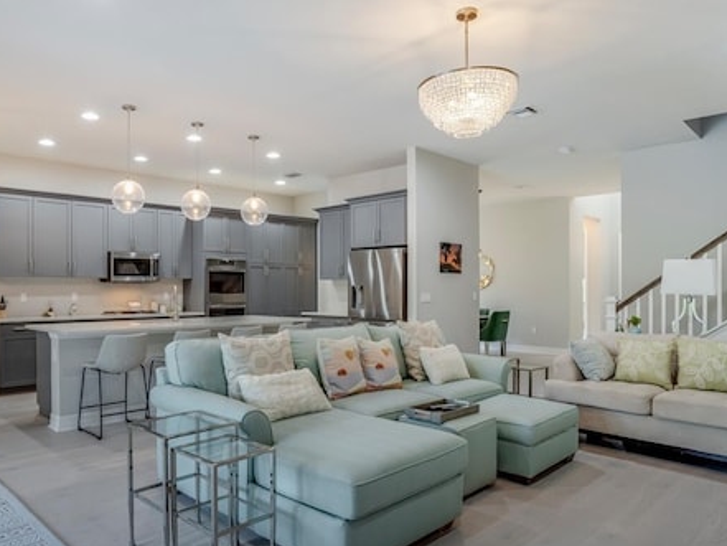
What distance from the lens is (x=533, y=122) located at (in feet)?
18.3

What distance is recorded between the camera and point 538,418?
357cm

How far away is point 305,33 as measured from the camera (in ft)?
11.1

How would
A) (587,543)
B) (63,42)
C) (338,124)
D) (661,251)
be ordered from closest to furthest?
(587,543) < (63,42) < (338,124) < (661,251)

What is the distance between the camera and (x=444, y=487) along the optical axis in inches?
107

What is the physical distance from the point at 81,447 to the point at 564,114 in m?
5.21

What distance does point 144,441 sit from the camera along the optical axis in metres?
4.15

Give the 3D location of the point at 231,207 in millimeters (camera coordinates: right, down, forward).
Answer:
(-2236, -1110, 8706)

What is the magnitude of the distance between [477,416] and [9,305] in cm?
585

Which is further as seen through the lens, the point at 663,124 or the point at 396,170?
the point at 396,170

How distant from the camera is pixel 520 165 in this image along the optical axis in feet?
24.8

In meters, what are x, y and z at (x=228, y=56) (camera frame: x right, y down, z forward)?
(-0.96, -1.52, 3.64)

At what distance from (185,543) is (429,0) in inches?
126

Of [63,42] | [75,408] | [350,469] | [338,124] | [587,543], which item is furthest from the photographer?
[338,124]

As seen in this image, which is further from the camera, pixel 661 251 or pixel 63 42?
pixel 661 251

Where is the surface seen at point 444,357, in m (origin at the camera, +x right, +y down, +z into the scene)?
(0.61, 0.66, 4.28)

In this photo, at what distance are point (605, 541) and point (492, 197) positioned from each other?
8.16 meters

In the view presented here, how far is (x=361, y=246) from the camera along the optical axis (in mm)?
7017

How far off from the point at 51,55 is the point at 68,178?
3.79m

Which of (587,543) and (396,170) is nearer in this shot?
(587,543)

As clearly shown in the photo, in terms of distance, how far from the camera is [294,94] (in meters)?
4.47

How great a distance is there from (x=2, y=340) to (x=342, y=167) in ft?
15.7

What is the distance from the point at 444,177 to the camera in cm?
688
